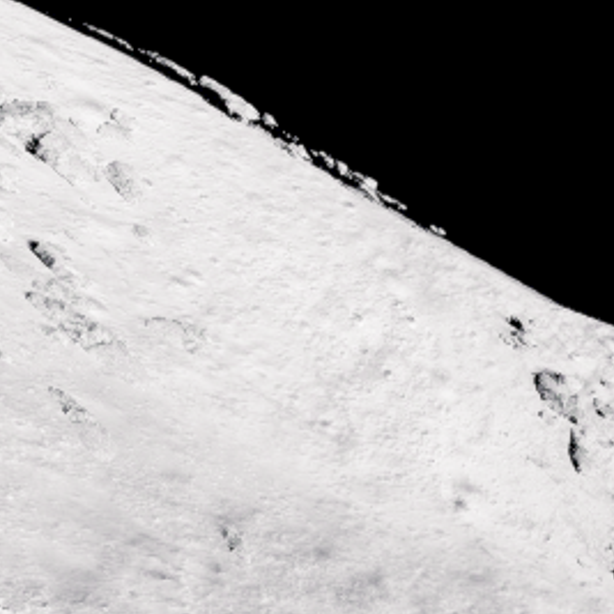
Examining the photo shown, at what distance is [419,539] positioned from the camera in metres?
15.4

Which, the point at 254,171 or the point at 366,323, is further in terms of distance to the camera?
the point at 254,171

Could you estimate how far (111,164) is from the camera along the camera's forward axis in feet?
73.5

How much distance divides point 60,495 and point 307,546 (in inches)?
187

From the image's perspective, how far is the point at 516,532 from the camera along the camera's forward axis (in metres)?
18.9

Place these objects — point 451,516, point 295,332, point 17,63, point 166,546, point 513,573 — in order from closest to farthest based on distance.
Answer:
point 166,546, point 513,573, point 451,516, point 295,332, point 17,63

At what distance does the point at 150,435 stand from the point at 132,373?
1891mm

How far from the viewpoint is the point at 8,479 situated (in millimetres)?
8807

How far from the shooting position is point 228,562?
10427mm

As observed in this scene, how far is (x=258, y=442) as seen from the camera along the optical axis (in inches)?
595

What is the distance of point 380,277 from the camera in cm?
2886

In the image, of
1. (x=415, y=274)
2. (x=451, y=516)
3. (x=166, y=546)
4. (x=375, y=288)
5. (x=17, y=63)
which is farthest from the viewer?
(x=415, y=274)

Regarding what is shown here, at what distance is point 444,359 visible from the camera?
86.2ft

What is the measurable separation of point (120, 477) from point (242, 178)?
18.9 meters

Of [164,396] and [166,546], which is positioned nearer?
[166,546]

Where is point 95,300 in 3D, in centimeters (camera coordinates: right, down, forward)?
(-446, -5, 1616)

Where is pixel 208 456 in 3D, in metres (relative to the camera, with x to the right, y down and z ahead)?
(-1.78, 2.73, 13.16)

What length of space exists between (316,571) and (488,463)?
37.5 ft

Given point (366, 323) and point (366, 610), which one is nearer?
point (366, 610)

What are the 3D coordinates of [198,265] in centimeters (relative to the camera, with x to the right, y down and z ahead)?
(-299, -103, 2140)

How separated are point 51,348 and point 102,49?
20.4m

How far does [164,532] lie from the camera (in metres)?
10.1

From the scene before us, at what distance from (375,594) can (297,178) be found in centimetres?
2199
